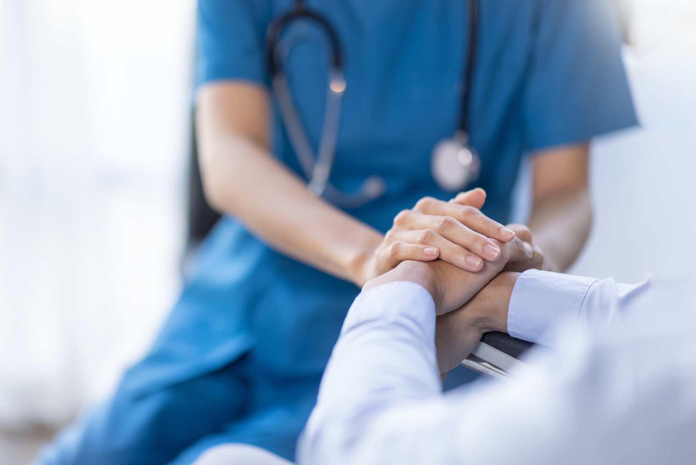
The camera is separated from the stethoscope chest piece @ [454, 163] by one hundred fifteen centimetres.
